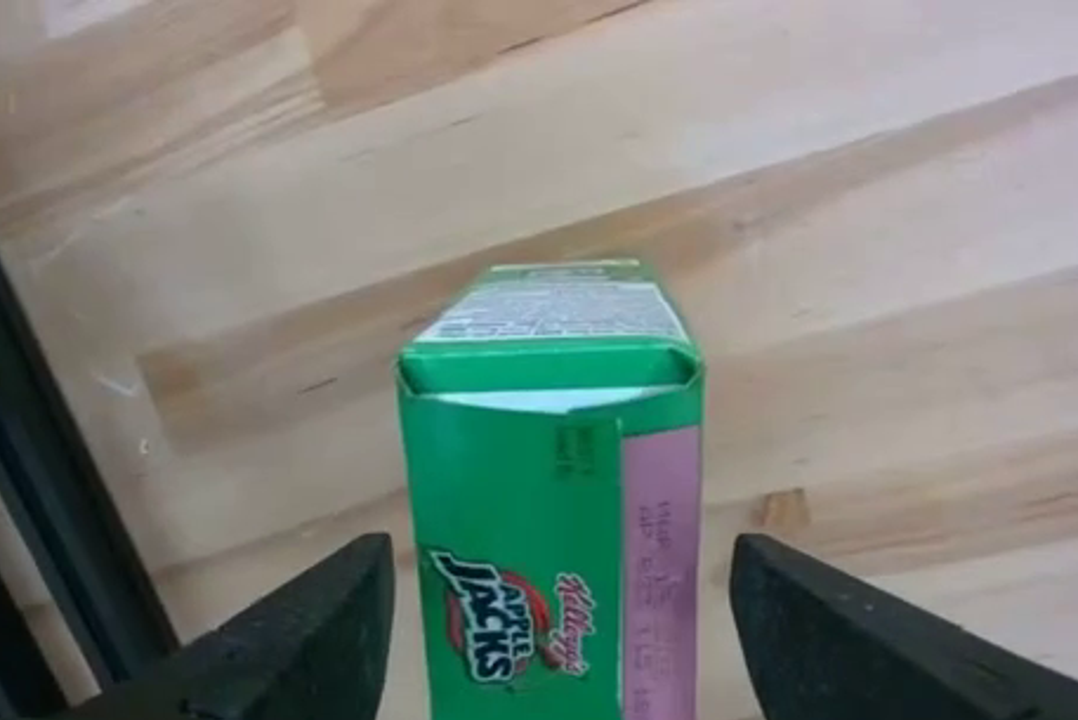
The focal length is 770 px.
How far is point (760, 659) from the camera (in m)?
0.096
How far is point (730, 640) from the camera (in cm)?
24.4
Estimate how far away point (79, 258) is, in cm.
22.6
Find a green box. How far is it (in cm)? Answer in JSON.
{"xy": [546, 532], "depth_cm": 10.1}
